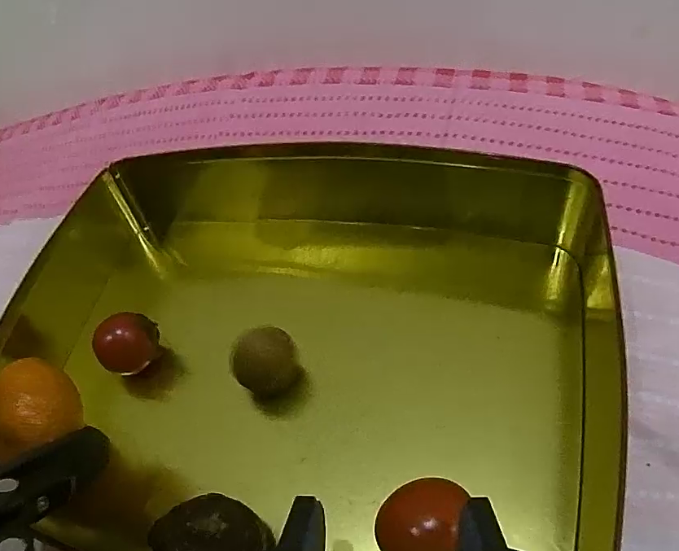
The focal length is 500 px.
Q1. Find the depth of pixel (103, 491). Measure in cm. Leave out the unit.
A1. 17.7

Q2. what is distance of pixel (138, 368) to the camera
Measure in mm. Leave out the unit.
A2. 201

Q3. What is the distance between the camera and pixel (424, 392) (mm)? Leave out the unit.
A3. 182

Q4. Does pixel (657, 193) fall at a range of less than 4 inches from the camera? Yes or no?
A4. No

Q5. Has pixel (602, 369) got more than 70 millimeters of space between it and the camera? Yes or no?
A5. Yes

